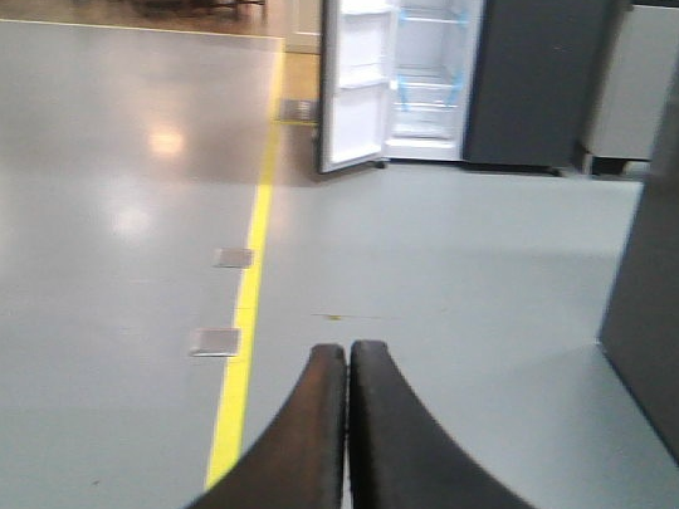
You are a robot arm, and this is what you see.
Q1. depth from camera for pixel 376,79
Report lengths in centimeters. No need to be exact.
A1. 248 cm.

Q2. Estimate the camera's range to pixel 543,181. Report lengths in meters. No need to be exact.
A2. 2.71 m.

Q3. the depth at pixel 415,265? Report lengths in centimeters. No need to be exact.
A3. 200 cm.

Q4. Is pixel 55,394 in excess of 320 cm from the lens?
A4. No.

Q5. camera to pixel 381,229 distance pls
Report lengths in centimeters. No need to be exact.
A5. 222 cm.

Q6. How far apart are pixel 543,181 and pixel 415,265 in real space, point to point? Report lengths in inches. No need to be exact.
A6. 40 in.

